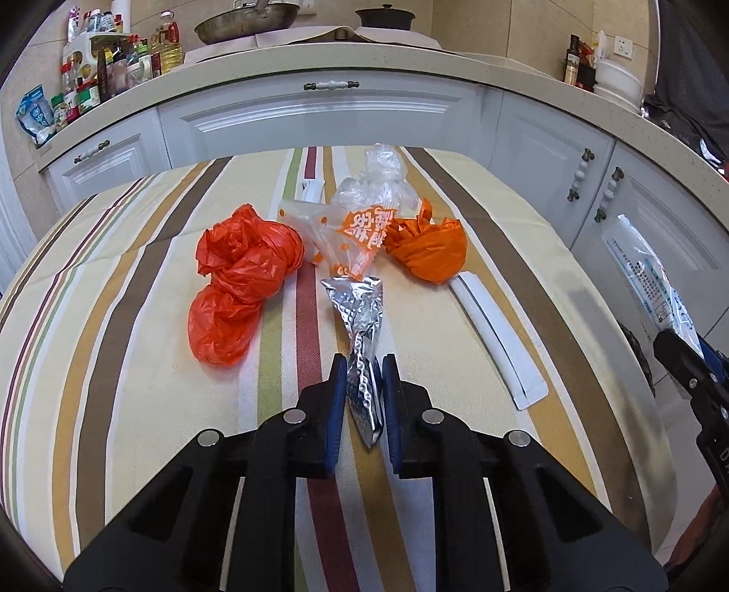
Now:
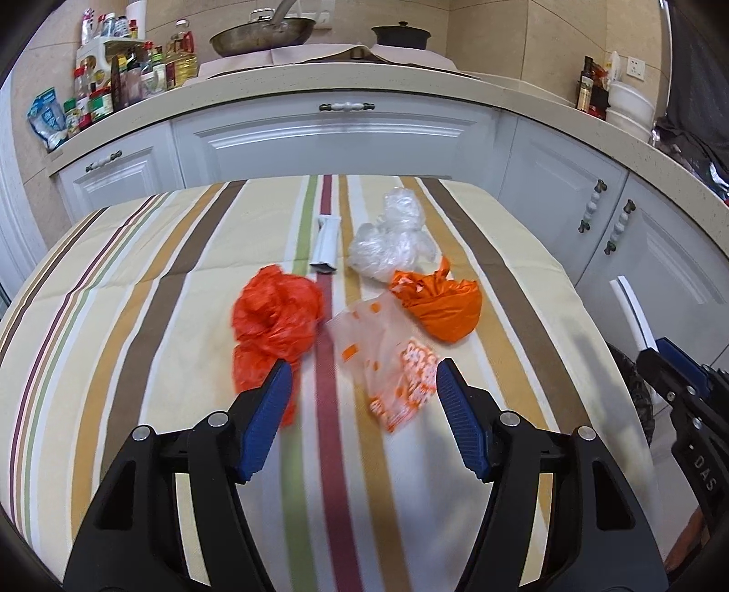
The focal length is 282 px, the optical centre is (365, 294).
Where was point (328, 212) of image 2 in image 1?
[312, 176]
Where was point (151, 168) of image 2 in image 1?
[139, 155]
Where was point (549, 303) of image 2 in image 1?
[538, 254]
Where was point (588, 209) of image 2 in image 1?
[576, 177]
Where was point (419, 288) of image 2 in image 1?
[401, 228]
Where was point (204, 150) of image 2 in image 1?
[191, 134]
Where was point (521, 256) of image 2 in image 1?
[507, 212]
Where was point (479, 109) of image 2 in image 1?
[464, 86]
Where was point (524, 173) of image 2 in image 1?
[511, 147]
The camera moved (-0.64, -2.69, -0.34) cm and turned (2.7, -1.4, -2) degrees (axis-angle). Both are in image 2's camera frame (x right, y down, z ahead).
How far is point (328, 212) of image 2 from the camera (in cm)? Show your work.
In image 1: (312, 176)
Lens distortion: too large to triangulate
Depth by eye ≈ 29.4 cm
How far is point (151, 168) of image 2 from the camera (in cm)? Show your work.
In image 1: (139, 155)
Lens distortion: too large to triangulate
Depth by eye ≈ 45.0 cm
